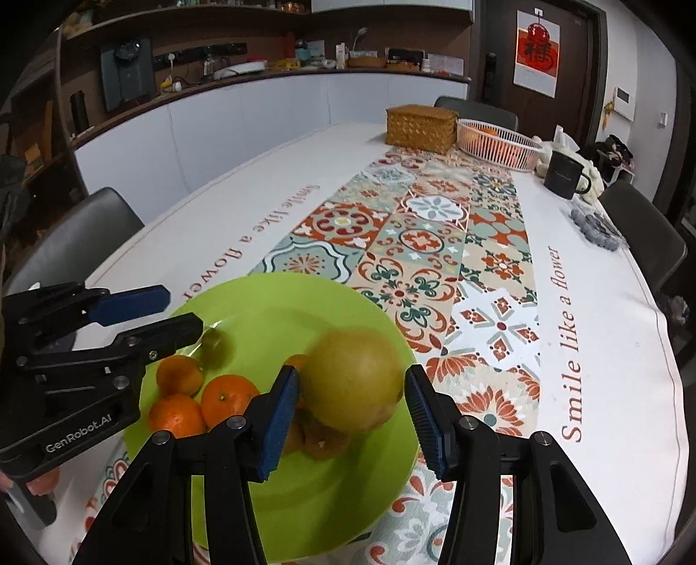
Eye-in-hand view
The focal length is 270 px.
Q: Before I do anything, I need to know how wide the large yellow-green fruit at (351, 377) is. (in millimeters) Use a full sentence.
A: The breadth of the large yellow-green fruit at (351, 377) is about 45 mm.
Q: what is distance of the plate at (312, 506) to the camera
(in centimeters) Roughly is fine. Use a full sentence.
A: From the lens, the plate at (312, 506) is about 11 cm away.
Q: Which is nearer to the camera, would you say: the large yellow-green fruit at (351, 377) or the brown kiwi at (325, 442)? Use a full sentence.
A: In this photo, of the large yellow-green fruit at (351, 377) and the brown kiwi at (325, 442), the one closer to the camera is the large yellow-green fruit.
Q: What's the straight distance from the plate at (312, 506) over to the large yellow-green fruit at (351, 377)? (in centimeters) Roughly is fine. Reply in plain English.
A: Straight-line distance, the plate at (312, 506) to the large yellow-green fruit at (351, 377): 9 cm.
